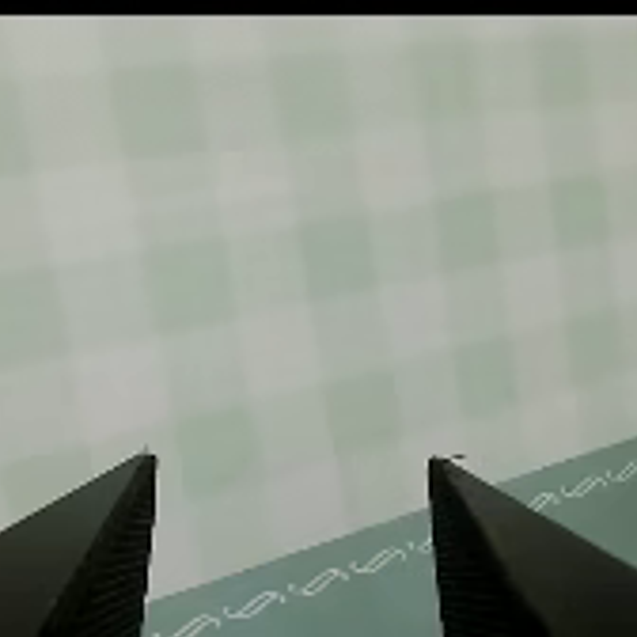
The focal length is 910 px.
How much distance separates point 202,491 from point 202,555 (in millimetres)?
30

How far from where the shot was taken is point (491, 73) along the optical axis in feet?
1.610

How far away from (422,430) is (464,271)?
8.7 centimetres

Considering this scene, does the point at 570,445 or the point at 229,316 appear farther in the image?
the point at 570,445

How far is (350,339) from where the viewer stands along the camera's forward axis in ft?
1.492

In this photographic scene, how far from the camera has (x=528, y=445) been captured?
0.508m

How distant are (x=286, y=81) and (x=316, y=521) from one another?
214 millimetres

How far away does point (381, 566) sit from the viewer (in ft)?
1.526

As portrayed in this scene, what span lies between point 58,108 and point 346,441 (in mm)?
207

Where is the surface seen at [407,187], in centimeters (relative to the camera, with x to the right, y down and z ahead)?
(4.5, -6.7, 46.8)

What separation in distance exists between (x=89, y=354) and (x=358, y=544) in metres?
0.168

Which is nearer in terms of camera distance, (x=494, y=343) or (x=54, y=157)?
(x=54, y=157)

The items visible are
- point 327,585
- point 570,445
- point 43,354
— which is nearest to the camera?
point 43,354

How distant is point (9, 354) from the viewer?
381mm

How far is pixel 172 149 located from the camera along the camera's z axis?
41.2cm

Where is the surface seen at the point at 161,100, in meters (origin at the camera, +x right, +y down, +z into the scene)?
(-0.070, -0.097, 0.409)

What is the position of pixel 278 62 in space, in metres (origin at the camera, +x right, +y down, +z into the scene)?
(-0.019, -0.121, 0.434)

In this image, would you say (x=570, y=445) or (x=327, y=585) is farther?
(x=570, y=445)

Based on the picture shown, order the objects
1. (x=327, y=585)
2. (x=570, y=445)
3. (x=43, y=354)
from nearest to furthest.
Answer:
(x=43, y=354) < (x=327, y=585) < (x=570, y=445)

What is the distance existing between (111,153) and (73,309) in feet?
0.230

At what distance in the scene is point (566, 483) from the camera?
521mm

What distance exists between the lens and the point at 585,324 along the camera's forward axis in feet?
1.721

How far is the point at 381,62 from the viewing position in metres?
0.460
